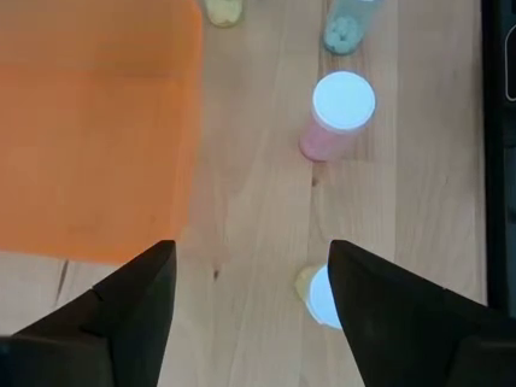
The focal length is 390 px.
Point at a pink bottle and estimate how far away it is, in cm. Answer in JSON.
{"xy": [344, 93], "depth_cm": 16.8}
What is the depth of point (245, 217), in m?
0.224
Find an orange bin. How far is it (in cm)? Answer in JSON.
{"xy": [13, 86], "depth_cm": 25.0}
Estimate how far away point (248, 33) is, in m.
0.245
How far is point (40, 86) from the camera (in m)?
0.248
